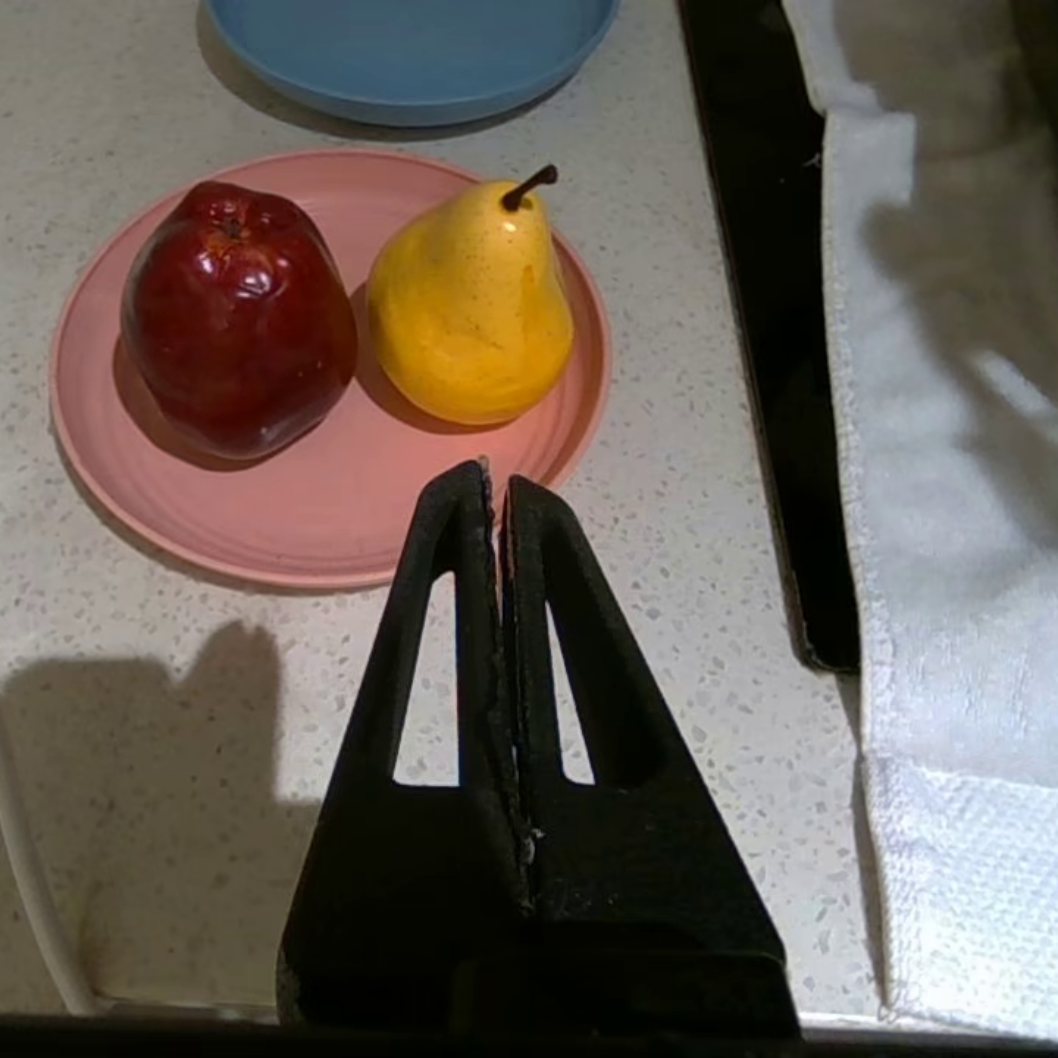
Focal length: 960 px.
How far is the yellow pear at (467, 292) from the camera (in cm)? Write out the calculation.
Actual size ≈ 7.2 cm
Edges: (457, 194), (481, 423)
Size in the image = √((481 - 457)² + (423 - 194)²) = 230 px
Distance = focal length × actual size / size in the image = 960 × 7.2 / 230 = 30.1 cm
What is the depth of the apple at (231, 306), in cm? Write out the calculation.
Actual size ≈ 7.5 cm
Edges: (175, 207), (303, 434)
Size in the image = √((303 - 175)² + (434 - 207)²) = 261 px
Distance = focal length × actual size / size in the image = 960 × 7.5 / 261 = 27.6 cm
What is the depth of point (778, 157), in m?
0.415
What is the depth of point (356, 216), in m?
0.381
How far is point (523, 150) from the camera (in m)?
0.420
